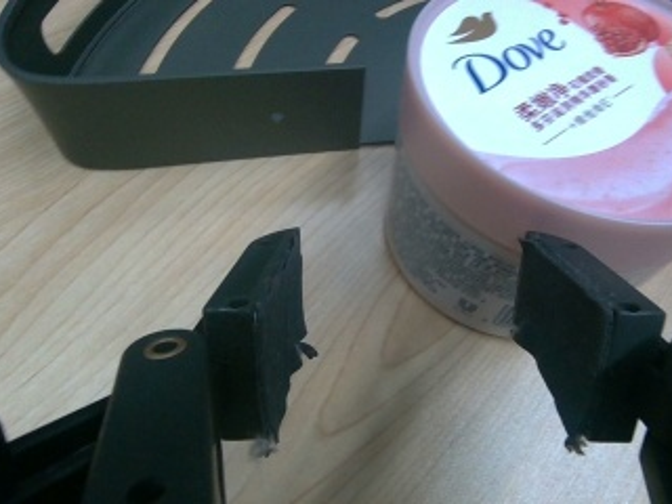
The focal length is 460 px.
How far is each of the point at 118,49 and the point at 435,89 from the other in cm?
17.4

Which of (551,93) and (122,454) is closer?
(122,454)

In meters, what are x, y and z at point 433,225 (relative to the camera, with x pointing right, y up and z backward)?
(0.027, 0.007, -0.126)

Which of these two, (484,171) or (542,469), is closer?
(484,171)

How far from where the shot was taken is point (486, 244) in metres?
0.115

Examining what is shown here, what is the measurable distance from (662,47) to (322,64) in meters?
0.142

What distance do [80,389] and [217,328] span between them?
9.6cm

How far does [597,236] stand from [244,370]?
0.080 metres

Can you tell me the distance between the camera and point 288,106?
0.166 metres

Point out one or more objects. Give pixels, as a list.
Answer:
- jar [513, 253]

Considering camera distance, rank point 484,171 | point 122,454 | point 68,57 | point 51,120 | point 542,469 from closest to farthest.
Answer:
point 122,454
point 484,171
point 542,469
point 51,120
point 68,57

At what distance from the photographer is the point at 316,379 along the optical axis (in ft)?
0.468

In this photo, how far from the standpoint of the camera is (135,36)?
224mm

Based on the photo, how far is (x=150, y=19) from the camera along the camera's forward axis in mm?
231

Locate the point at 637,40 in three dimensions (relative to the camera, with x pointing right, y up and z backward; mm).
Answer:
(84, 59, -121)

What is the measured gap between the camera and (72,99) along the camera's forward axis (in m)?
0.155

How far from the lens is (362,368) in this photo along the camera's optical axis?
144 mm

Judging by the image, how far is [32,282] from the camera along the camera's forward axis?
0.524 ft
